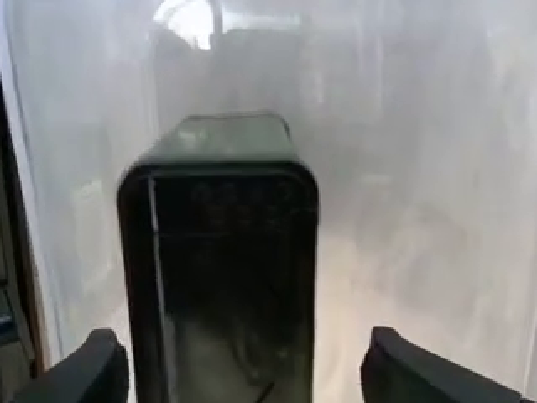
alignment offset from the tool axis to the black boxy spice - left 1 cm / up 2 cm
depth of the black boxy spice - 9 cm
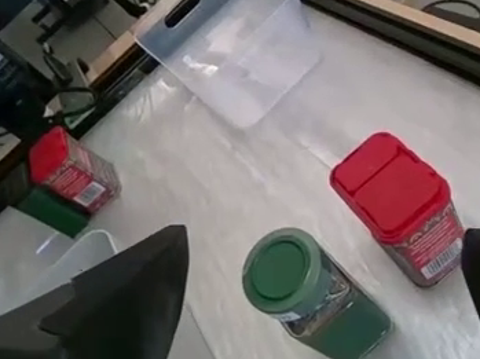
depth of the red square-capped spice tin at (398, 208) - 24 cm
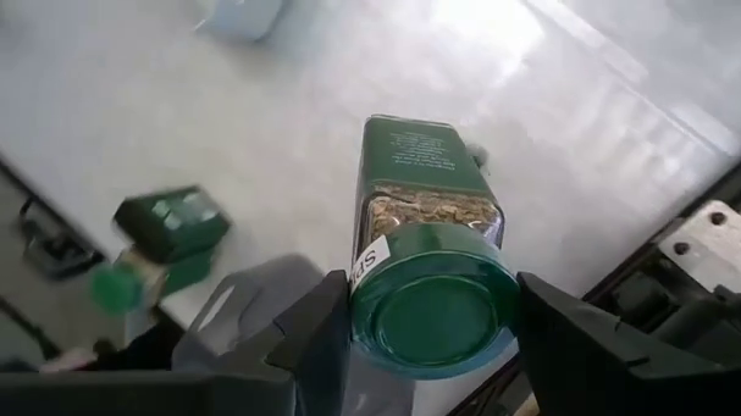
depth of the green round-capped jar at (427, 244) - 9 cm
